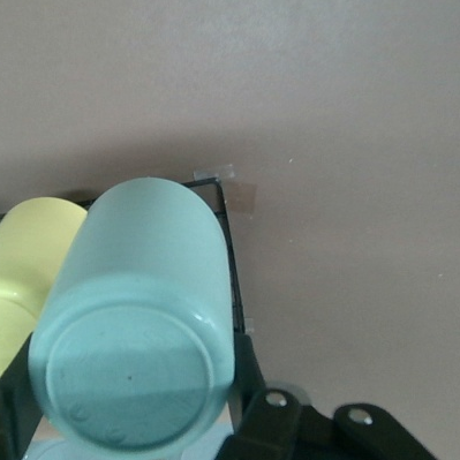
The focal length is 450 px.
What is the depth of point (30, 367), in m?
0.127
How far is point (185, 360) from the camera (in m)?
0.111
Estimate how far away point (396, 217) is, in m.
0.335
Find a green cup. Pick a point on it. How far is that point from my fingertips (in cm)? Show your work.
Where the fingertips would meet: pixel (143, 355), depth ~ 16.4 cm
Green cup: pixel (136, 318), depth ~ 10.9 cm
Ahead = object depth - fingertip depth = 10.9 - 16.4 = -5.5 cm
Right of the fingertips ~ 0.2 cm
Down from the fingertips ~ -2.9 cm
Straight-line distance = sqrt(ahead**2 + right**2 + down**2) = sqrt((-5.5)**2 + 0.2**2 + (-2.9)**2) = 6.2 cm
